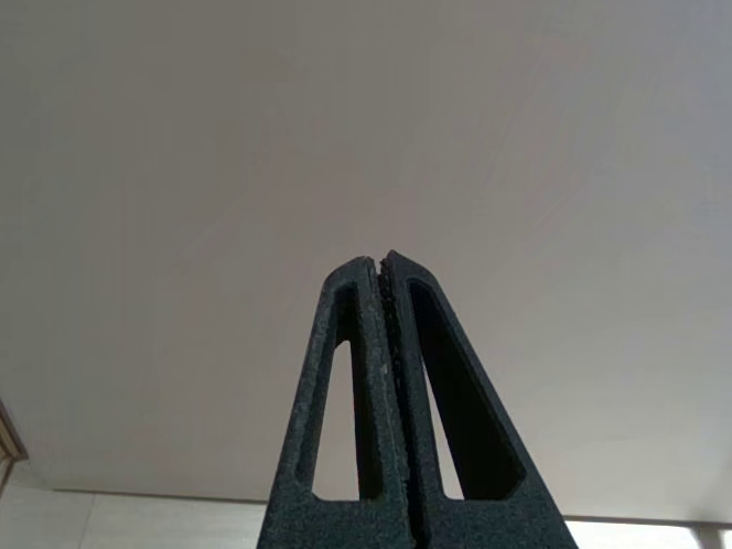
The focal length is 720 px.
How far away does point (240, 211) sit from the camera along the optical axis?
2.125 feet

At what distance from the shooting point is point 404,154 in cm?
60.6

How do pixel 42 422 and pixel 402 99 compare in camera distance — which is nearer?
pixel 402 99

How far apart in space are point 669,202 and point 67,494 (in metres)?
0.819

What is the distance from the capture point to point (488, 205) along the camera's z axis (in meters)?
0.633

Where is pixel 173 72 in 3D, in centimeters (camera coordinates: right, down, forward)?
(-15.5, -16.1, 56.9)

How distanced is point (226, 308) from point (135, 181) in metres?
0.160

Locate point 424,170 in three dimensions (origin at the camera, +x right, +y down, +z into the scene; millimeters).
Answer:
(47, -87, 614)

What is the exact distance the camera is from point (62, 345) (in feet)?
2.515

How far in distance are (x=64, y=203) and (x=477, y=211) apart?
0.377m

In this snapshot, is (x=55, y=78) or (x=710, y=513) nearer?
(x=55, y=78)

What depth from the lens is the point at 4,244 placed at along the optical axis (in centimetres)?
68.5

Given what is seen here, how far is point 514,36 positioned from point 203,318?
1.310ft

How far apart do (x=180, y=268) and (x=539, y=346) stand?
1.198 feet

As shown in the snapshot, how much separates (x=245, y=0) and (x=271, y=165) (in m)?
0.138

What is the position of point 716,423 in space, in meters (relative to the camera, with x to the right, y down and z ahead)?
(0.372, 0.161, 0.788)

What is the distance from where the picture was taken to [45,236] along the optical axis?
677mm

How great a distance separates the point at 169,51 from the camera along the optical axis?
0.559 m

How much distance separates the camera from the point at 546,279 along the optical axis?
679 millimetres

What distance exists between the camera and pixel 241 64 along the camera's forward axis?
1.848ft

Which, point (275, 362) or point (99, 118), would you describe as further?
point (275, 362)
